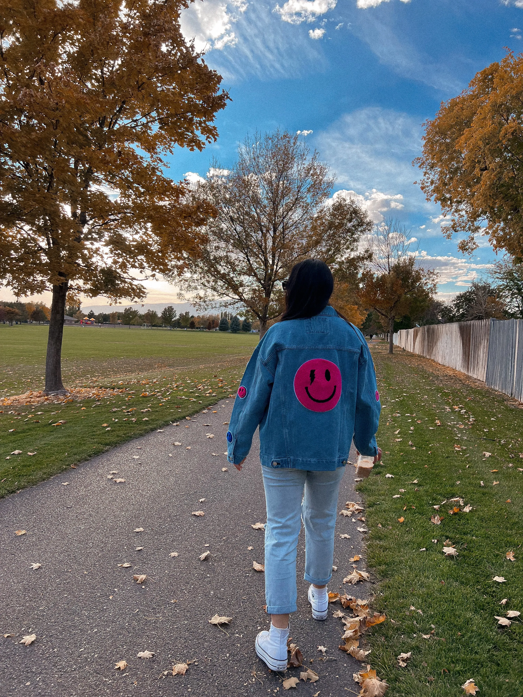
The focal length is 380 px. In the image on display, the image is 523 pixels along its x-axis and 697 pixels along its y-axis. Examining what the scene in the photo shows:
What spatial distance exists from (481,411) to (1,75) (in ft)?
39.4

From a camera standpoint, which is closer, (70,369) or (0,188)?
(0,188)

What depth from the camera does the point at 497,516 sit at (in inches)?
150

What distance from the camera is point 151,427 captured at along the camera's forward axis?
6617mm

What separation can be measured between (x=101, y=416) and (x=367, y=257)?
614 inches

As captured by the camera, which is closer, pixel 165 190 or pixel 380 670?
pixel 380 670

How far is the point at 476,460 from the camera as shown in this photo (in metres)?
5.46

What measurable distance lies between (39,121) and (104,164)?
1173 mm

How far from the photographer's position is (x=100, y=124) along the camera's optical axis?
8.47 meters

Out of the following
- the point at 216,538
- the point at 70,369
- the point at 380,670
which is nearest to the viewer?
the point at 380,670

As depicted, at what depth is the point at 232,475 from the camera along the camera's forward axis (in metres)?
4.82

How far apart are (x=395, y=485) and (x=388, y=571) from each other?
6.02ft

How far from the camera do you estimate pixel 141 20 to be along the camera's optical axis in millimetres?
8000

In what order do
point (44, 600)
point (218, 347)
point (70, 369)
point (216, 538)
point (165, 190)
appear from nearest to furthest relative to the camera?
point (44, 600), point (216, 538), point (165, 190), point (70, 369), point (218, 347)

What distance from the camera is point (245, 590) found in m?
2.68

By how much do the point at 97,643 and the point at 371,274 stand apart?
92.8 ft

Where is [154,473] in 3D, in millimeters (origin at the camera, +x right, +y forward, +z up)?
(-1337, 4789, -1566)

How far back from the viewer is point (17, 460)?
496cm

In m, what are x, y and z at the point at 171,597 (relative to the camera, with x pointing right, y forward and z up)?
(-0.61, 2.58, -1.68)

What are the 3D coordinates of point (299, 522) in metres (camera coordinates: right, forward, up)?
(0.20, 2.01, -0.91)

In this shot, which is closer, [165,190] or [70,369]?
[165,190]

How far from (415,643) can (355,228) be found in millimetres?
17219

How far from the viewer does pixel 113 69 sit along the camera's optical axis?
26.1ft
